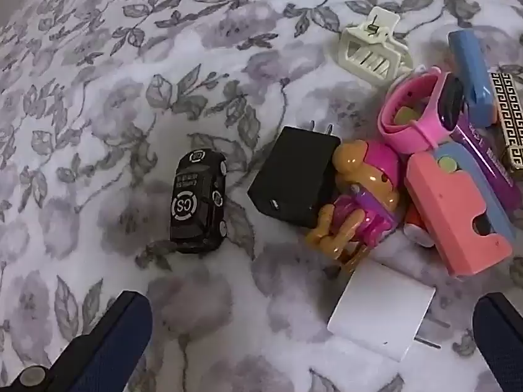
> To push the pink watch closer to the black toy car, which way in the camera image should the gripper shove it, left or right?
left
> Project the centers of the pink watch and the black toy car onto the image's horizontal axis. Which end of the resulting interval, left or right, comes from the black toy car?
left
